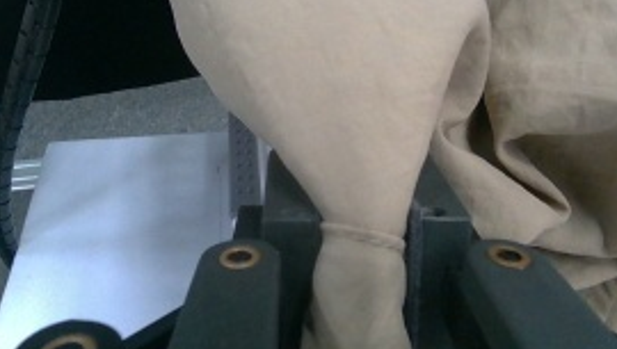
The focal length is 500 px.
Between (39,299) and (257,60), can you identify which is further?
(39,299)

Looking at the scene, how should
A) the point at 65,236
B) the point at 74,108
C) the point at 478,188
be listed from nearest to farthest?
the point at 478,188 < the point at 65,236 < the point at 74,108

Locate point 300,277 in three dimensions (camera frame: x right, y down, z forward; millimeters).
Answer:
(-1, 17, 82)

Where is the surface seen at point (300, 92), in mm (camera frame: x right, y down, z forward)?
(-1, -14, 84)

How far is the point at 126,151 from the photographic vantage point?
0.300 metres

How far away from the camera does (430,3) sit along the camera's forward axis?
0.285 feet

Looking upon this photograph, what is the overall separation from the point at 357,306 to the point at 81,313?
0.656ft

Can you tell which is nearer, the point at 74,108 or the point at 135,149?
the point at 135,149

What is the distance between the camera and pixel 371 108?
0.083 metres

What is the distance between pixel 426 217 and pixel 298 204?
0.069ft

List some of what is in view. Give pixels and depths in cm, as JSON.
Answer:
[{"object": "cloth", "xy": [362, 254], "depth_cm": 7.9}]

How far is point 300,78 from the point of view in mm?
84

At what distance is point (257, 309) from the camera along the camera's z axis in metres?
0.062

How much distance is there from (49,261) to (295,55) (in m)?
0.222

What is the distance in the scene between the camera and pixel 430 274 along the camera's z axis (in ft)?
0.264

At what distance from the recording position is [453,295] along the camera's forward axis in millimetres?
78

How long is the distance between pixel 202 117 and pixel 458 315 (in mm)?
1253

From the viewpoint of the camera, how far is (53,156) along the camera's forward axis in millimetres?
298
